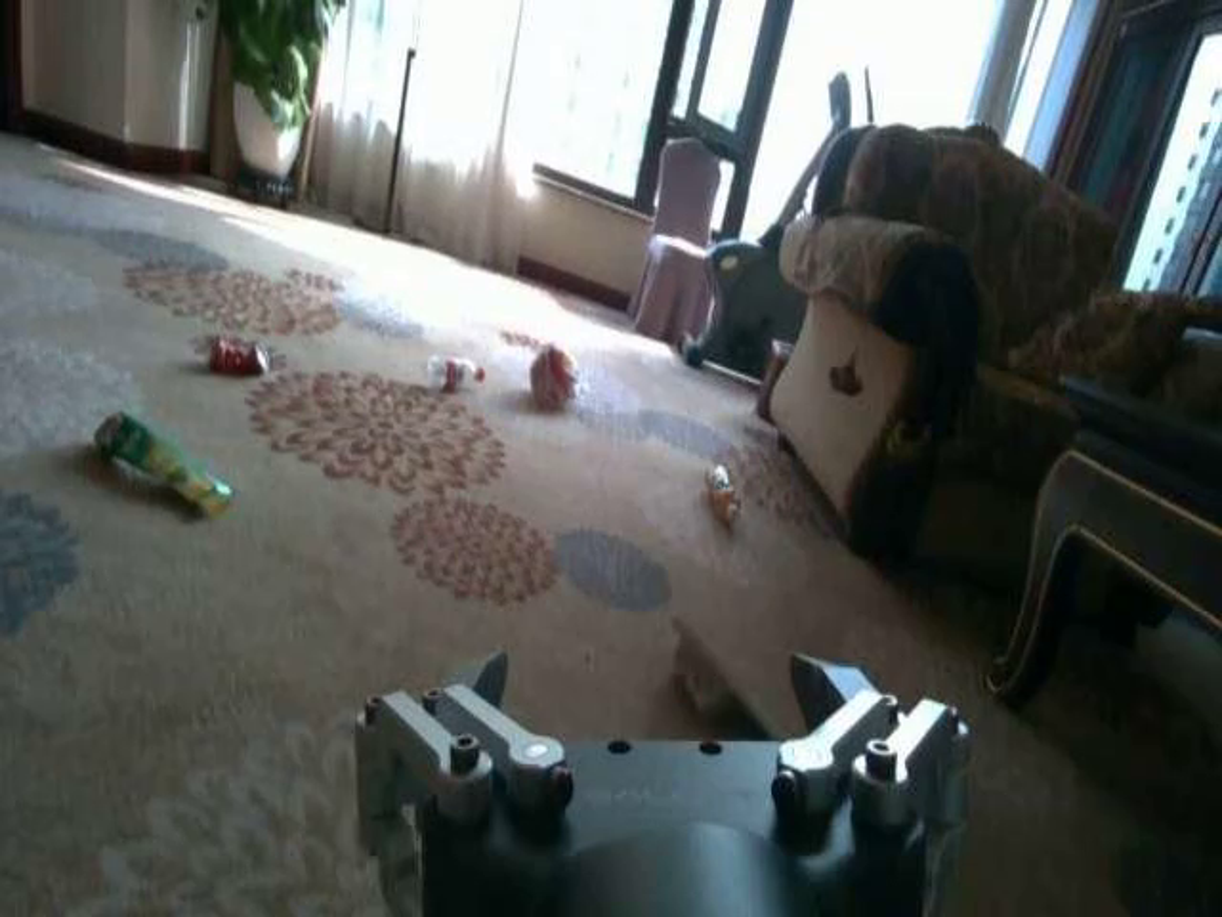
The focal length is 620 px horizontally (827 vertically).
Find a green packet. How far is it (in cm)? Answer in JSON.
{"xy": [121, 438], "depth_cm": 100.5}
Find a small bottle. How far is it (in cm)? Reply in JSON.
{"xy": [447, 371], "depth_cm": 174.0}
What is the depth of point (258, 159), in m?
3.109
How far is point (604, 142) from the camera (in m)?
4.031
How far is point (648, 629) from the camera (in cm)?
108.2
